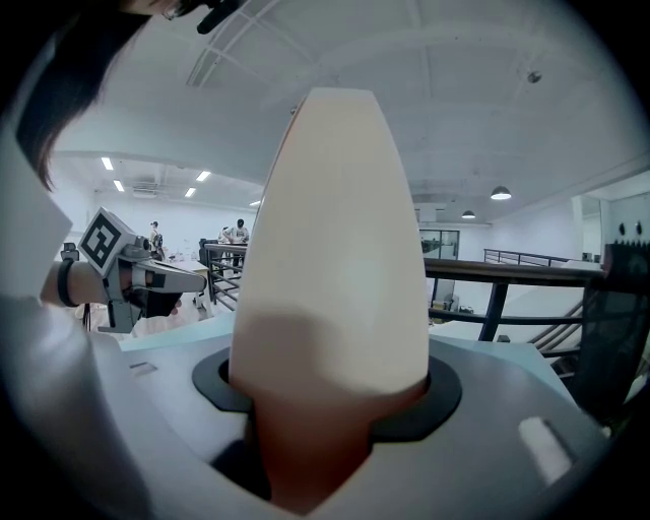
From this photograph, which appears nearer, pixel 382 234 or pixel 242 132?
pixel 382 234

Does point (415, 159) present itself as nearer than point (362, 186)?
No

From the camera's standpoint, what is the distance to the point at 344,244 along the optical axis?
0.064 m

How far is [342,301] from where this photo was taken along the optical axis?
5.9 centimetres

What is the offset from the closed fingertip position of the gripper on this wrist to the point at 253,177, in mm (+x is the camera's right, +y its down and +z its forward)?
(-1221, -1368, 2198)

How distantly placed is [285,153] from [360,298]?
0.267 feet

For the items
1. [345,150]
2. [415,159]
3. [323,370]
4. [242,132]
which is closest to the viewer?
[323,370]

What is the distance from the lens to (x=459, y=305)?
14.637ft

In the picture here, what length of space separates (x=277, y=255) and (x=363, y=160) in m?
0.066

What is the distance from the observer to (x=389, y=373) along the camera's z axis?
52 millimetres

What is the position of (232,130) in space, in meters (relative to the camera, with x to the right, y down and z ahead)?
(-1.411, -1.872, 1.714)

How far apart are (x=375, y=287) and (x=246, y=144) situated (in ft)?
9.555

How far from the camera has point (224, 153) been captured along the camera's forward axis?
179.7 centimetres

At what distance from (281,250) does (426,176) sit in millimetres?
4866

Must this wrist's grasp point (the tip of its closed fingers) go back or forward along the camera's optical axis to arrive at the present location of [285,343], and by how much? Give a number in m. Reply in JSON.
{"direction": "back", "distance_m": 0.052}

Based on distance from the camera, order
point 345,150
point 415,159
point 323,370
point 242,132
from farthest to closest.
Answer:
point 415,159, point 242,132, point 345,150, point 323,370

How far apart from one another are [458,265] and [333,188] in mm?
645

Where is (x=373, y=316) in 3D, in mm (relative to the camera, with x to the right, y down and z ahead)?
(19, 25, 57)

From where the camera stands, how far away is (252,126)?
6.244ft

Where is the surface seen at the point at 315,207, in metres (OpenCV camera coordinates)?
(-0.005, -0.021, 0.068)

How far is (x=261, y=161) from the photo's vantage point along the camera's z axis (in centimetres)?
229.4

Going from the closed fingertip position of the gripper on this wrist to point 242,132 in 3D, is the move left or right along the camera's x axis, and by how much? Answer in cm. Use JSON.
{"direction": "left", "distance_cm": 129.7}

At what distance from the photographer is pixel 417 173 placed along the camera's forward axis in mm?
3447

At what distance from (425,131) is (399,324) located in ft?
12.172

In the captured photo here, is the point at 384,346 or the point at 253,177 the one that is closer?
the point at 384,346

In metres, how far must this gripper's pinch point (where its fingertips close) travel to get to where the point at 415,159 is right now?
4.305

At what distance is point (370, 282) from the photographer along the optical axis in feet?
0.197
